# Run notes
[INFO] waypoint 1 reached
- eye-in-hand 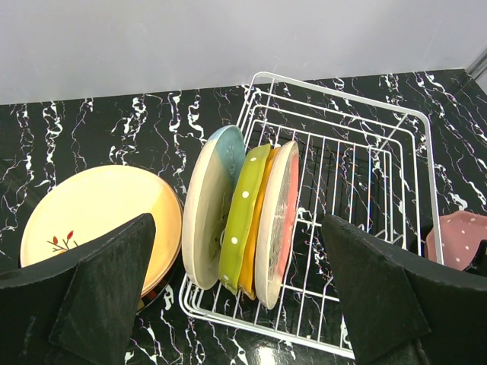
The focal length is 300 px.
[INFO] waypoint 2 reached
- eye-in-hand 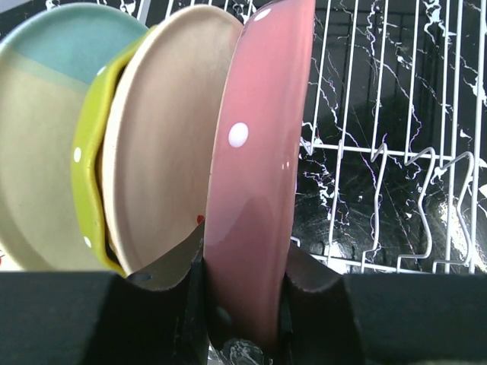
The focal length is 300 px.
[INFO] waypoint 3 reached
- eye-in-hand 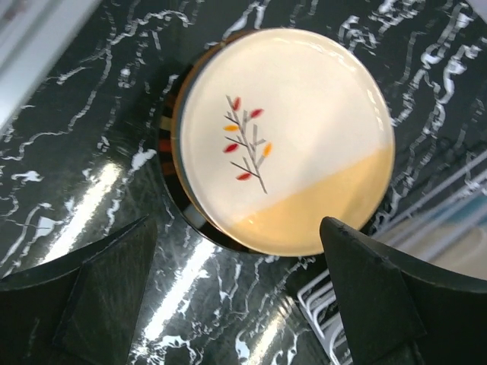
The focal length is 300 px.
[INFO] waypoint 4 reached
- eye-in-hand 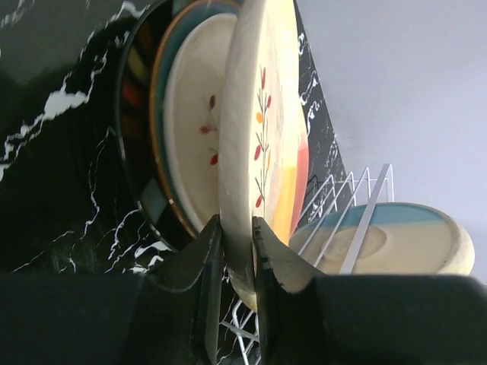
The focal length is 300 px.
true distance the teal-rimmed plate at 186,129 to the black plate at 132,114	3cm.
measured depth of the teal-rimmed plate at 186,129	19cm.
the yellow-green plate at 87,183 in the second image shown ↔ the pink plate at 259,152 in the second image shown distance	10cm.
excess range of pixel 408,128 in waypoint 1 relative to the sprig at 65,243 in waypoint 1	25cm.
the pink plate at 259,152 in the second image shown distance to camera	7cm.
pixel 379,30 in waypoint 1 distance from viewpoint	61cm.
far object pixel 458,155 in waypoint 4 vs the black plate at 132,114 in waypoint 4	Pixel 458,155 in waypoint 4.
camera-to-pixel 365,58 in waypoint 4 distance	49cm.
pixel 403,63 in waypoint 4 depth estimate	47cm.
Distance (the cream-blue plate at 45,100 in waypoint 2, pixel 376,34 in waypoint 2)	33cm.
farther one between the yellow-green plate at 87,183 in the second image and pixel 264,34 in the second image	The yellow-green plate at 87,183 in the second image.
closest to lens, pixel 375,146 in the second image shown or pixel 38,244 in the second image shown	Pixel 38,244 in the second image shown.
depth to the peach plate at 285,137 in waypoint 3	27cm.
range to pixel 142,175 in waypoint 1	45cm.
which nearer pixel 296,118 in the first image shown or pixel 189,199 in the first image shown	Pixel 189,199 in the first image shown.
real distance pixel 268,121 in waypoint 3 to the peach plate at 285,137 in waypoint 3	2cm.
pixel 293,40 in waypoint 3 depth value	27cm.
